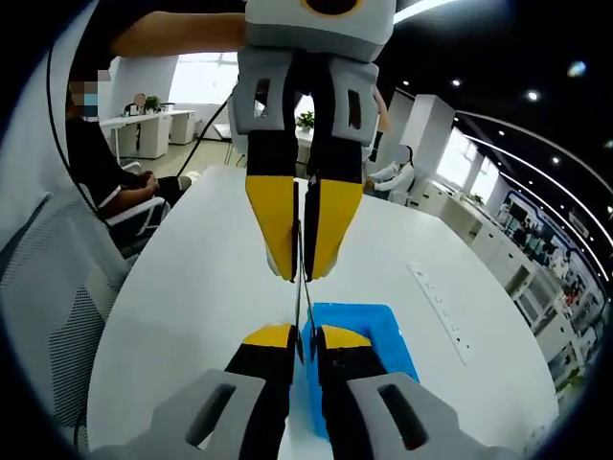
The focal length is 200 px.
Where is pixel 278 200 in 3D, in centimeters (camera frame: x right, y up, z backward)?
(-1.3, 1.4, -8.2)

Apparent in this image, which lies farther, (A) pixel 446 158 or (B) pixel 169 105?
(A) pixel 446 158

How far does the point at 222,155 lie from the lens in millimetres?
3213

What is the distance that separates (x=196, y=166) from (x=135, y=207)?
7.926 feet

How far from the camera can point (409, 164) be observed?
6.843 feet

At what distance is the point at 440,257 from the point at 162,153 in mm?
3824

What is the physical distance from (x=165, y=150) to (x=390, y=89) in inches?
137.30

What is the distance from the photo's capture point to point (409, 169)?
6.787 feet

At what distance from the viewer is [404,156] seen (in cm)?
213.2

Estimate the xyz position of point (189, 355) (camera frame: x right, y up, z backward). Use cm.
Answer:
(-13.6, -13.7, -16.9)

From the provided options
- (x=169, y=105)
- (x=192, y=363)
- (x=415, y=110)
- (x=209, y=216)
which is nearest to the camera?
(x=192, y=363)

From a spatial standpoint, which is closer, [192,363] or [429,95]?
[192,363]

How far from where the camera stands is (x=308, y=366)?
20.0 centimetres

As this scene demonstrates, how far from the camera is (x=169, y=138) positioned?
10.126ft

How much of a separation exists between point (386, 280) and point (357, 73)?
0.385 meters

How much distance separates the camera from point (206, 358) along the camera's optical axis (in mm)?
175

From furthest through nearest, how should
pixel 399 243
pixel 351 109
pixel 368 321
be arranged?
pixel 399 243
pixel 368 321
pixel 351 109

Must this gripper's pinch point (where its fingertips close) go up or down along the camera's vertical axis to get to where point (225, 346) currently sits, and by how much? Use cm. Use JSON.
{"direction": "down", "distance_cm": 7.1}

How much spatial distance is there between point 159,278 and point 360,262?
0.381 meters

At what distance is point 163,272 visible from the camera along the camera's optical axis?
0.806ft

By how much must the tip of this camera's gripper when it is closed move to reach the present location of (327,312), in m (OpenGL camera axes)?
(0.019, -0.036, -0.112)

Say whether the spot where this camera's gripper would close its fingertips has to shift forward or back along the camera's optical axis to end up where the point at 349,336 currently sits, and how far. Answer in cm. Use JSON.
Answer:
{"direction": "back", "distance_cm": 3.6}

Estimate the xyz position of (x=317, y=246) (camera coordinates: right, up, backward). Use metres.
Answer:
(0.004, -0.006, -0.089)

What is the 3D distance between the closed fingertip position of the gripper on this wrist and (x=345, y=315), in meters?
0.140

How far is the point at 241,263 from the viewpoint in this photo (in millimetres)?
321

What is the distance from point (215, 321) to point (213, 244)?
0.155 m
